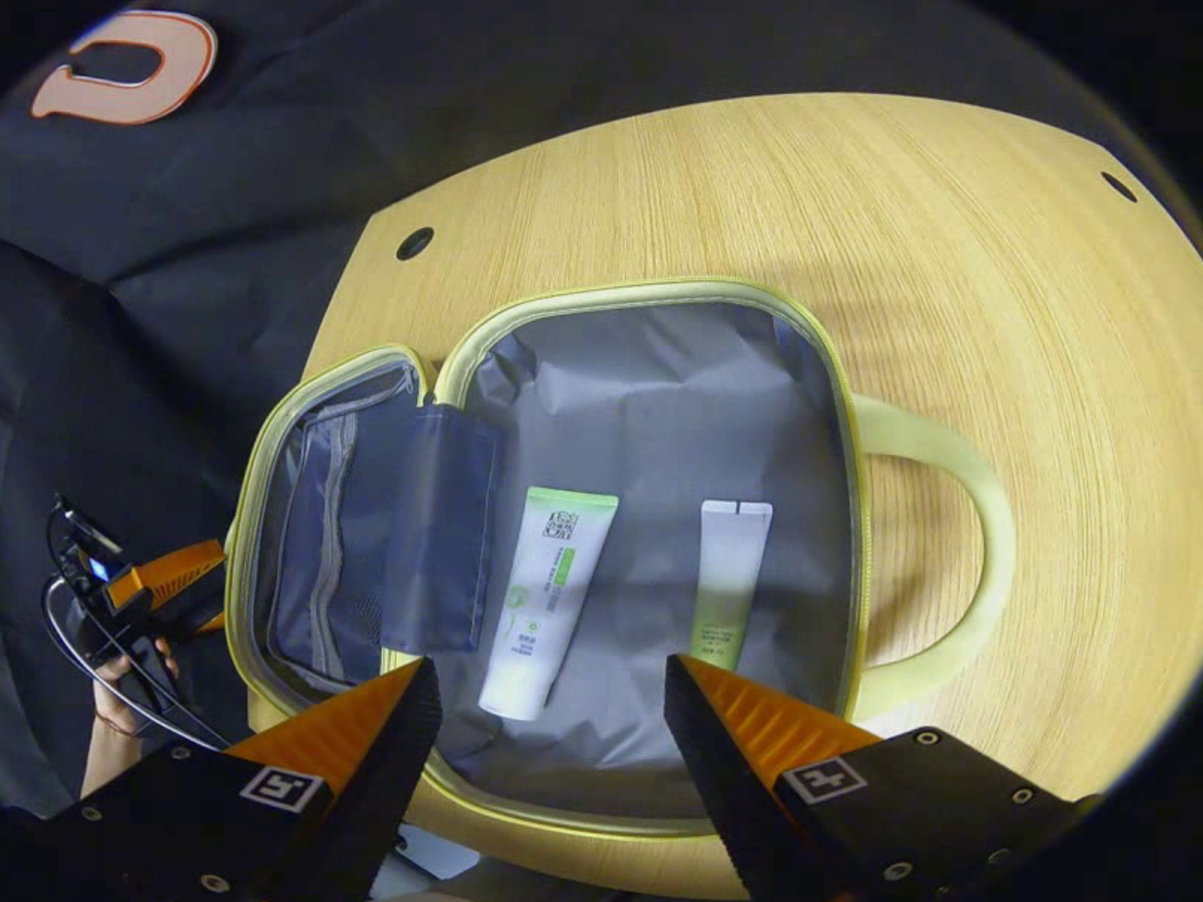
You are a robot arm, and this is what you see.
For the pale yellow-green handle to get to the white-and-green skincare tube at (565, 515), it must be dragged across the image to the left.
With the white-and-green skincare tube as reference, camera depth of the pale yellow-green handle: closer.
